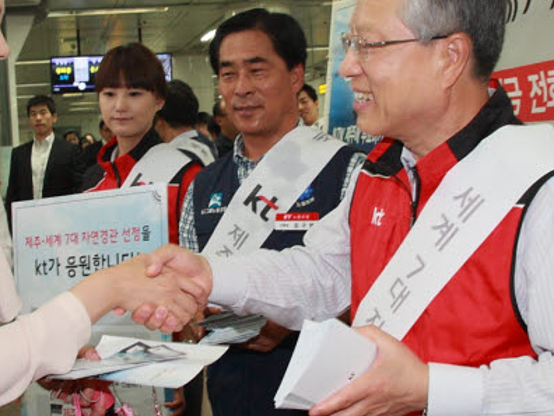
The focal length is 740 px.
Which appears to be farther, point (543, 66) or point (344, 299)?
point (543, 66)

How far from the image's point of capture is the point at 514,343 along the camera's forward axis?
1.28 metres

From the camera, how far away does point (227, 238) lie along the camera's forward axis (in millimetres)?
2211

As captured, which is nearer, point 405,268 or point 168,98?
point 405,268

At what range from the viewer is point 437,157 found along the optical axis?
4.72 feet

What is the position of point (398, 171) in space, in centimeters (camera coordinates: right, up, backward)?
(24, 7, -153)

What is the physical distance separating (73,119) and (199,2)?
27833mm

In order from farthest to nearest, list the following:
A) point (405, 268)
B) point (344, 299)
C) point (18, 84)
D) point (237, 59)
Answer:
point (18, 84), point (237, 59), point (344, 299), point (405, 268)

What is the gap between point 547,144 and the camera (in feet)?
4.26

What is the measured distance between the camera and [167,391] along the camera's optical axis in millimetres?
2782

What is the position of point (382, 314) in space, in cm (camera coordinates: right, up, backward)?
(20, -20, -141)

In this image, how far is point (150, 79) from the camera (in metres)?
3.09

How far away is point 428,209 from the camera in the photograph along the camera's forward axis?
1.41m

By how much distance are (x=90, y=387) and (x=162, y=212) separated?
760mm

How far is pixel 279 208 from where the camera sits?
2.15 m

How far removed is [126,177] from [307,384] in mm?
2131

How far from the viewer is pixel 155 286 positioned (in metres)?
1.62

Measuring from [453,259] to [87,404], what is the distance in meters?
0.78

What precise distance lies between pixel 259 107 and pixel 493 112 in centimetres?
103

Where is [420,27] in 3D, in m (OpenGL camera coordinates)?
(0.26, 0.34, -1.42)

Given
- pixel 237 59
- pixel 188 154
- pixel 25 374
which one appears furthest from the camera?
pixel 188 154

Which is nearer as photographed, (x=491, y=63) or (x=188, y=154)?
(x=491, y=63)

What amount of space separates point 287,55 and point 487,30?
108 cm
